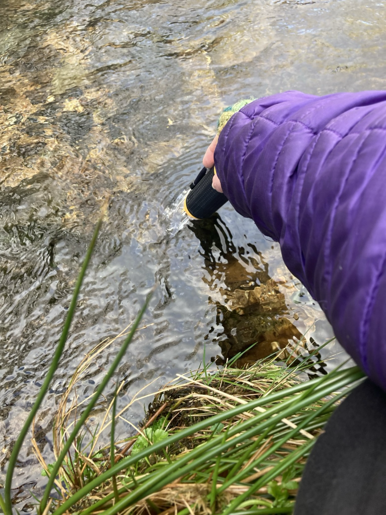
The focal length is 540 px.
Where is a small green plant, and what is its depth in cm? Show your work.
Position in the image: (150, 436)
Edge pixels: (131, 452), (165, 419)
Size in the image = √((165 − 131)² + (452 − 419)²) = 47 px
Actual size ≈ 5.7 cm
Distance = focal length × actual size / size in the image = 540 × 5.7 / 47 = 65.5 cm
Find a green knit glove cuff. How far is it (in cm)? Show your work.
Position in the image: (231, 112)
Edge pixels: (217, 125), (254, 98)
Size in the image = √((254 − 217)² + (125 − 98)²) = 46 px
Actual size ≈ 6.8 cm
Distance = focal length × actual size / size in the image = 540 × 6.8 / 46 = 79.8 cm
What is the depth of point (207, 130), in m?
1.157
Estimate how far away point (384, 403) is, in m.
0.487
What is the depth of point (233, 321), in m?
0.900
